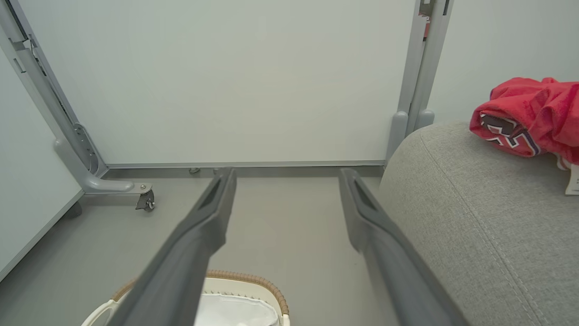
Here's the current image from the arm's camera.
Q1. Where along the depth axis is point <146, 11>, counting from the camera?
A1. 25.1 inches

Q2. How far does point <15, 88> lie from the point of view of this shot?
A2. 23.8 inches

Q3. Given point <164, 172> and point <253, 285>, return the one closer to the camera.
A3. point <253, 285>

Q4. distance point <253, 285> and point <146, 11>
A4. 27.4 inches

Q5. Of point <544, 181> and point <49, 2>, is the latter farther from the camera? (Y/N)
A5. Y

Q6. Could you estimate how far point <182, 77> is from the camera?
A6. 28.6 inches

